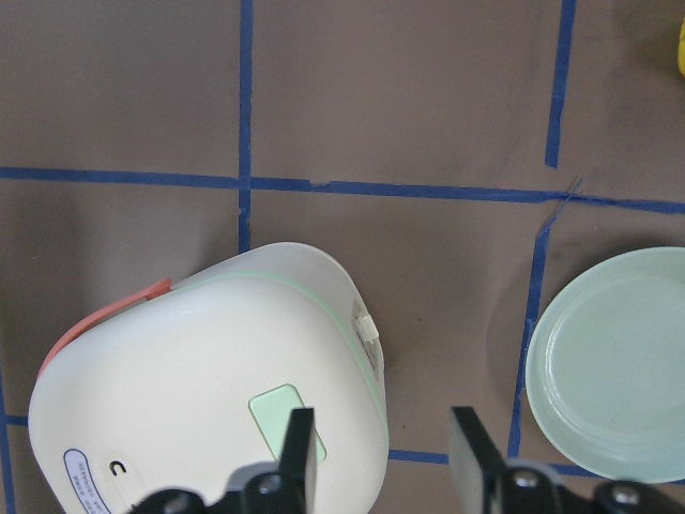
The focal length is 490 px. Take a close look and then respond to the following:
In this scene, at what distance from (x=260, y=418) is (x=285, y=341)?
4.1 cm

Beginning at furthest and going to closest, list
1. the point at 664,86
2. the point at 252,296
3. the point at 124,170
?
the point at 124,170, the point at 664,86, the point at 252,296

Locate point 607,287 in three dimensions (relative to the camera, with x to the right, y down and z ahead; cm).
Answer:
(20.4, 2.7, 39.1)

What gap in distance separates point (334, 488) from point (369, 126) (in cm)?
26.1

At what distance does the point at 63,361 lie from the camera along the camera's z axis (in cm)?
25.8

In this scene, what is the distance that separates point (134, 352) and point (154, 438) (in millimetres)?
45

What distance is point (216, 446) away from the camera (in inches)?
9.82

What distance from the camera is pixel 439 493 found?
0.45m

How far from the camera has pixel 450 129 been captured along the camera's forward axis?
1.269 ft

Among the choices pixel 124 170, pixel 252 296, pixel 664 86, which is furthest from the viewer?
pixel 124 170

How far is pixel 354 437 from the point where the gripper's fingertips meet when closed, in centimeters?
9.9

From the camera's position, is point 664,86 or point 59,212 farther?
point 59,212

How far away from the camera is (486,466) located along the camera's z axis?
12.4 centimetres

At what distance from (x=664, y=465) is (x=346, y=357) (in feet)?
1.08

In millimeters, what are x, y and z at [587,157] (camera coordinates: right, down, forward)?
(184, -74, 382)

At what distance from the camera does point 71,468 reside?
25.9cm

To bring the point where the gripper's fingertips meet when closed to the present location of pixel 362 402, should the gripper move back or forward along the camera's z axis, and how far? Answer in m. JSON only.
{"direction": "forward", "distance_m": 0.097}

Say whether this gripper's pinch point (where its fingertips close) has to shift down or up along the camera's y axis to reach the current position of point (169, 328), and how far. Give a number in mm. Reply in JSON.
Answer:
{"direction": "up", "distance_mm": 23}

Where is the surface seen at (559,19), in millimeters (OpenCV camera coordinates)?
(155, -173, 365)

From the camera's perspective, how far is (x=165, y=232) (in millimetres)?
424

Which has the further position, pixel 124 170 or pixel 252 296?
pixel 124 170

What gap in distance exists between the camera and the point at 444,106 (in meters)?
0.38

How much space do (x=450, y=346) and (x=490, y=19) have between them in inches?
10.25

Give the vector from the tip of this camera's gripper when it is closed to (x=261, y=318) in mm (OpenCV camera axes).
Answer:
(-54, -28, 84)

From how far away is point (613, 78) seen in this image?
1.212 feet

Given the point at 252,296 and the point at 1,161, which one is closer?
the point at 252,296

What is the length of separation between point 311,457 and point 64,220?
1.241ft
